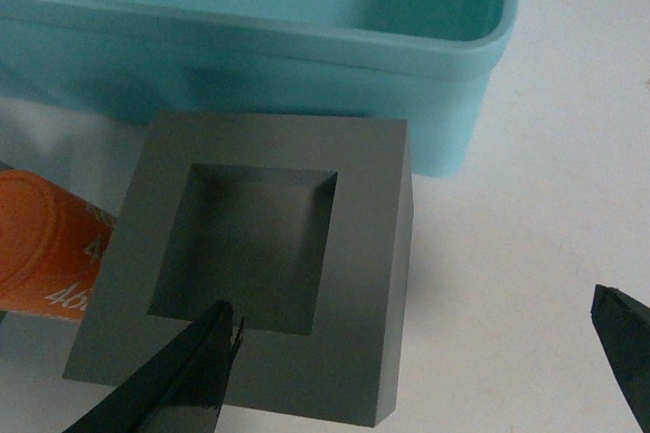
> Along the gripper's forward direction, how far do the fingertips have left to the box at <128, 25> in m? No need to be exact. Just the number.
0.09
> Say the move that gets the fingers lined up with the box at <128, 25>. In m, please. No need to be exact.
left 0.09, then up 0.05
> What about the orange cylinder at <56, 235>, within 0.2 meters of the jaw tips?
yes
